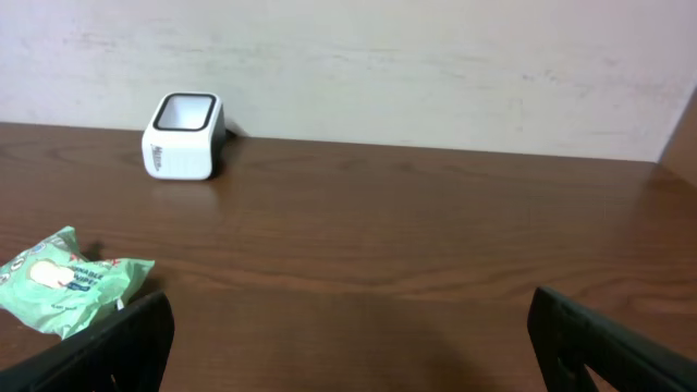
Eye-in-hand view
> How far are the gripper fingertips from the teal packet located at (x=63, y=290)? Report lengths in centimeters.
That's about 26.4 centimeters.
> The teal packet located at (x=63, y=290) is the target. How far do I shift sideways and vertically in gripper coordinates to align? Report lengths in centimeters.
Go 20.7 centimeters to the left and 9.9 centimeters down.
